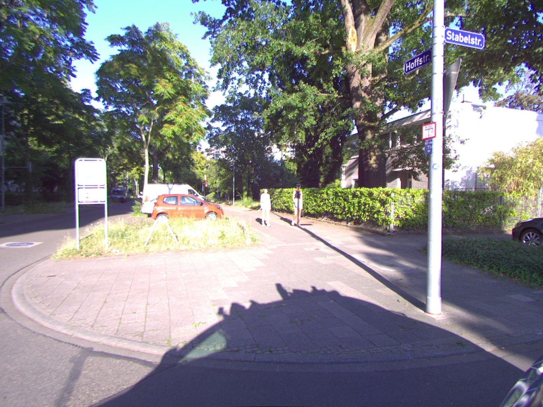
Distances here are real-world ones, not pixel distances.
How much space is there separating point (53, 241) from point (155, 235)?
3.87 m

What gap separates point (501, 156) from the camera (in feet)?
46.8

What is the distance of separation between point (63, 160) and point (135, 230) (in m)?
39.1

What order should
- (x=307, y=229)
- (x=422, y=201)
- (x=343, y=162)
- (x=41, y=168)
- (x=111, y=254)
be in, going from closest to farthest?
(x=111, y=254) → (x=422, y=201) → (x=307, y=229) → (x=343, y=162) → (x=41, y=168)

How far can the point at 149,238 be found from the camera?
9527 millimetres

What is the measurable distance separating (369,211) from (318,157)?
534 inches

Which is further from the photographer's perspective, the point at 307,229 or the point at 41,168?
the point at 41,168

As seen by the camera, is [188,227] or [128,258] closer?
[128,258]

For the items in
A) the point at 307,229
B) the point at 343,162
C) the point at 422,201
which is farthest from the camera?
the point at 343,162

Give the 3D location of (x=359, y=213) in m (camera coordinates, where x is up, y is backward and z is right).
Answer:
(-0.38, -13.35, 3.49)

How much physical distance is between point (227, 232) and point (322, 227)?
4160mm

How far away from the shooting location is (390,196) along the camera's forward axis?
11.4 m

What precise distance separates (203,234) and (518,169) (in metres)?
12.4

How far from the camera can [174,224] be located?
36.9 ft

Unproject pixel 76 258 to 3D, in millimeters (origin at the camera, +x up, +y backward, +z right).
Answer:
(-1275, -8038, -4654)

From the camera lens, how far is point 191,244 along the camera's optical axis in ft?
30.6

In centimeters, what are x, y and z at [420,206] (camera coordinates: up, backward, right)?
(-10, -1157, 512)

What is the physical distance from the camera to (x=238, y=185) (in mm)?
45146

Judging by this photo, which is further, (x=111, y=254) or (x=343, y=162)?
(x=343, y=162)

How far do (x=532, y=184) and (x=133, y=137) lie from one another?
26731 mm

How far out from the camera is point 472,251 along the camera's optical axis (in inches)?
291

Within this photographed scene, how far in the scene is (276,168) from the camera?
41.6 m

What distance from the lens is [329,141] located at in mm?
25193
